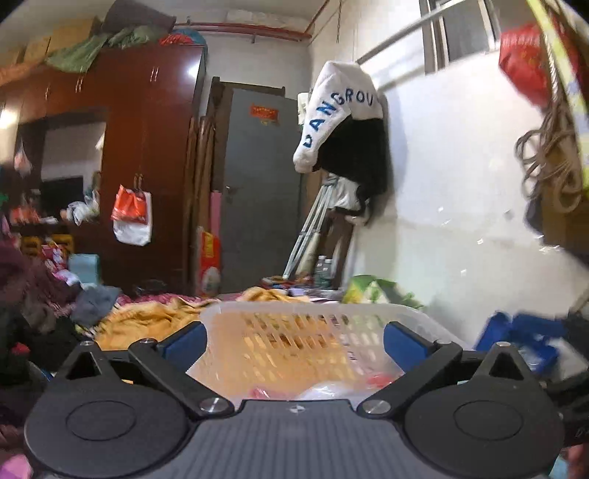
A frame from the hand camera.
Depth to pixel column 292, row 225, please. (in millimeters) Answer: 2676mm
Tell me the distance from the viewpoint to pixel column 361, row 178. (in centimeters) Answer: 119.4cm
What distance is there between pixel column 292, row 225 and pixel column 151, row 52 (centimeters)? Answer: 217.5cm
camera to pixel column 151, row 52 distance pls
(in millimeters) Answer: 1597mm
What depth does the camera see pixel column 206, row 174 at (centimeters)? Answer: 235.9cm
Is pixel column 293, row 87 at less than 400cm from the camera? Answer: yes
